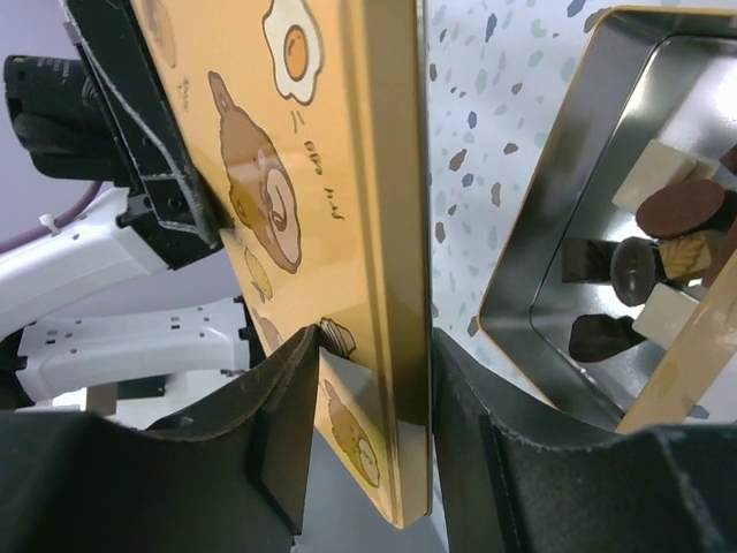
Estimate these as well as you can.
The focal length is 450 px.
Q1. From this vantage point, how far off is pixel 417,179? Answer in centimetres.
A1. 9.2

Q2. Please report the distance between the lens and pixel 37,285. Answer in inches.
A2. 13.2

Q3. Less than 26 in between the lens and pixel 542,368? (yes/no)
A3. yes

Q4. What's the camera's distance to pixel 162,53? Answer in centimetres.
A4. 14.8

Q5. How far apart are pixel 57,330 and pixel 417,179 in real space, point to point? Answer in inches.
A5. 17.5

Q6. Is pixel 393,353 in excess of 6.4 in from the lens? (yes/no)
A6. no

